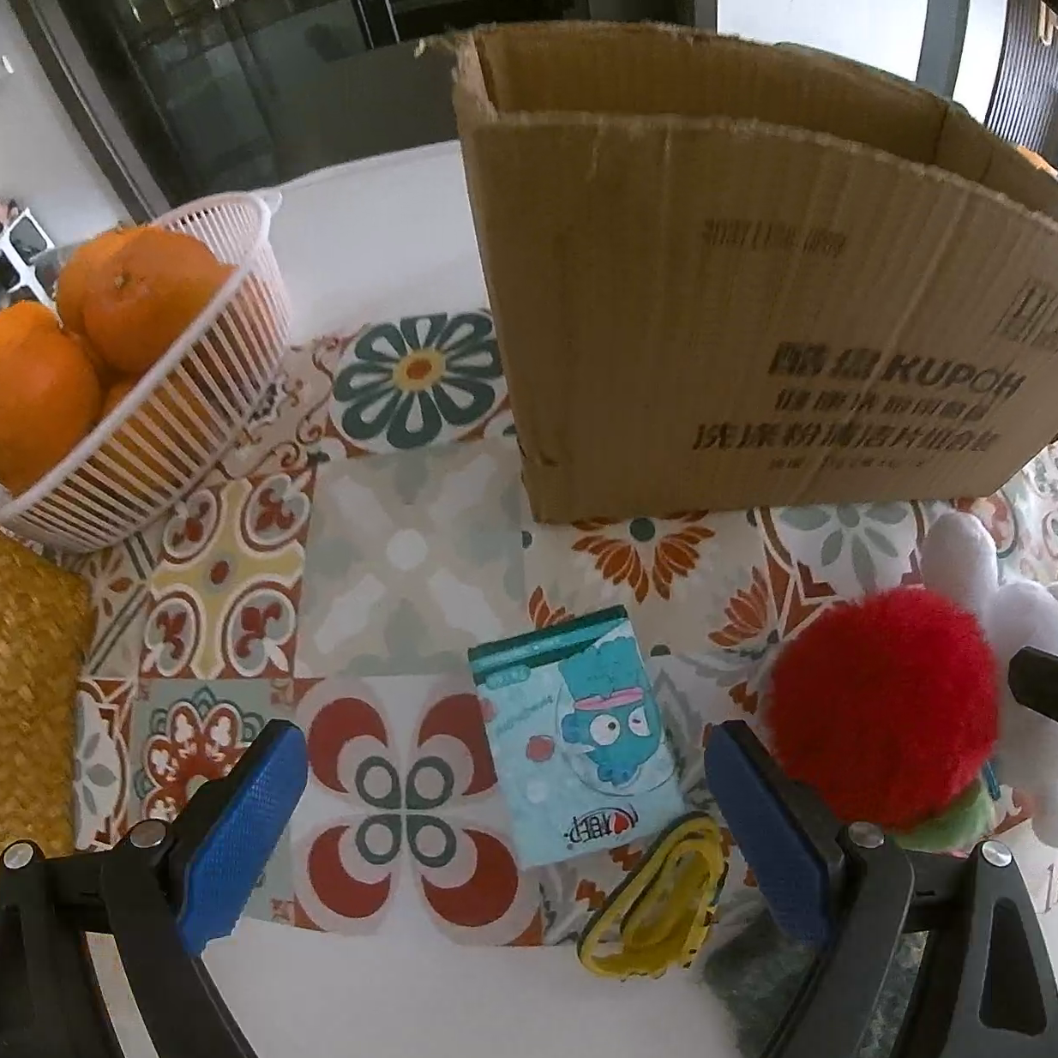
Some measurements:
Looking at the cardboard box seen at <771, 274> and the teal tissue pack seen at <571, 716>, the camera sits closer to the cardboard box.
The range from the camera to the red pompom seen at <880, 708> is 10.5 cm.
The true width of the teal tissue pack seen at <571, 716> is 5.1 cm.
